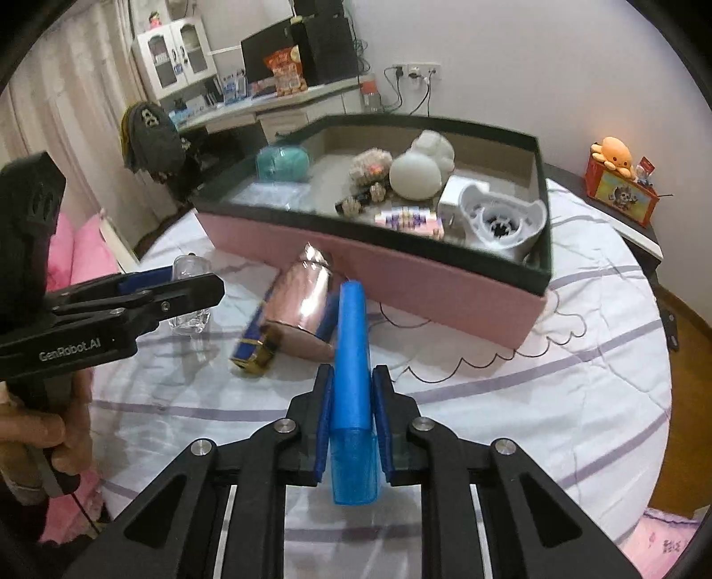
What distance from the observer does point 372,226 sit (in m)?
0.135

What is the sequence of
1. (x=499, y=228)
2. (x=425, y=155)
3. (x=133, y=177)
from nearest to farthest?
(x=499, y=228)
(x=425, y=155)
(x=133, y=177)

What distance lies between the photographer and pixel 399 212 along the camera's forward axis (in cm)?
18.8

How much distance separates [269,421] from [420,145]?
24.5cm

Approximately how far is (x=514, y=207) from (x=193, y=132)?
2033 mm

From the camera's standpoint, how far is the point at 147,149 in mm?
1092

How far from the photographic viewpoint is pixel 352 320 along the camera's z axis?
0.417 feet

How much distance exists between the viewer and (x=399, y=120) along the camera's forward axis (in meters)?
0.279

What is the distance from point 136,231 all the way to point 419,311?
264.0cm

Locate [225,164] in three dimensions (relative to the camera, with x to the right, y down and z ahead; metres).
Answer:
(-0.884, -0.994, 1.604)

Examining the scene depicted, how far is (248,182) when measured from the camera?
10.04 inches

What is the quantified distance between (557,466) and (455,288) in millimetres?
112

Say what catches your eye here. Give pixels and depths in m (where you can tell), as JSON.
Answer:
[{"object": "white ball", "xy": [416, 178], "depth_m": 0.212}, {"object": "long blue tube", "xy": [352, 356], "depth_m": 0.111}, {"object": "pink cushion", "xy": [85, 254]}, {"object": "orange plush", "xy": [616, 154]}]

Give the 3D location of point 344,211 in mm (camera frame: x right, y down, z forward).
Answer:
(-6, -82, 229)

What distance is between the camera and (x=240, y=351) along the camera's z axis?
0.156 meters

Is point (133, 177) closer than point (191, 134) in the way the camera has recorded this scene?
No

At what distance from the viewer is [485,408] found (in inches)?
4.82

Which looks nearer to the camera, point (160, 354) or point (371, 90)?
point (160, 354)
